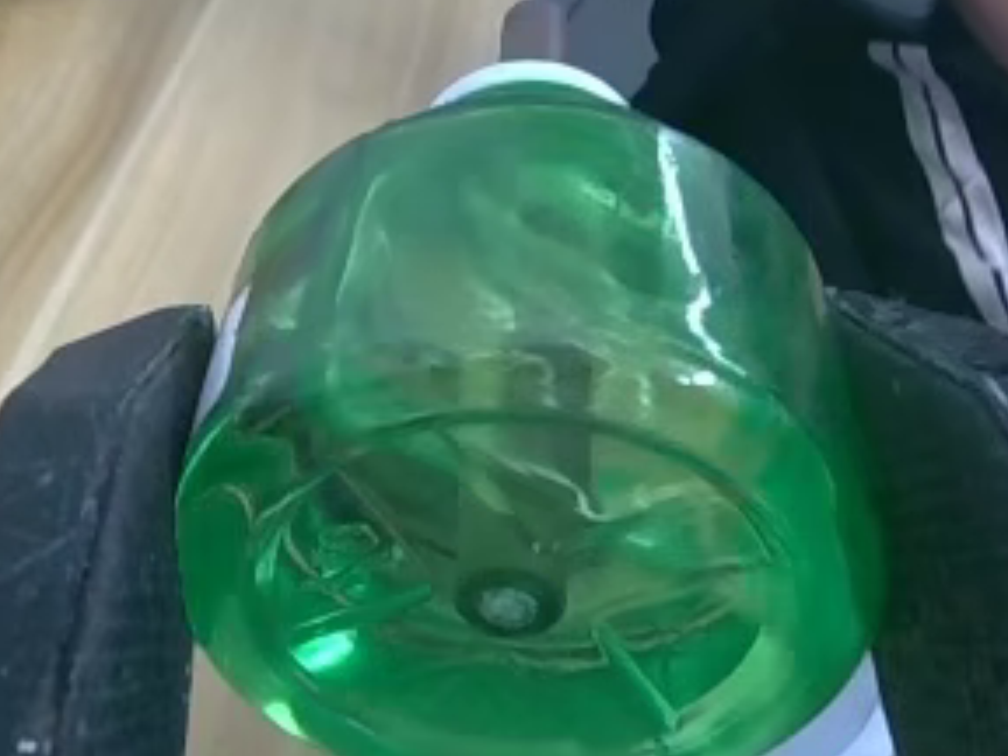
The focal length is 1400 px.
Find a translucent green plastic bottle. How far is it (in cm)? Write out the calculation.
Position in the image: (523, 519)
Edge pixels: (179, 504), (836, 379)
Apparent size = sqrt((836 - 179)^2 + (504 - 379)^2) = 669 px
Actual size: about 4.1 cm
Distance from the camera = focal length * actual size / apparent size = 1400 * 4.1 / 669 = 8.6 cm
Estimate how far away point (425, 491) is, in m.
0.082
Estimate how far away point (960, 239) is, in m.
0.900
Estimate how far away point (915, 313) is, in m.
0.090
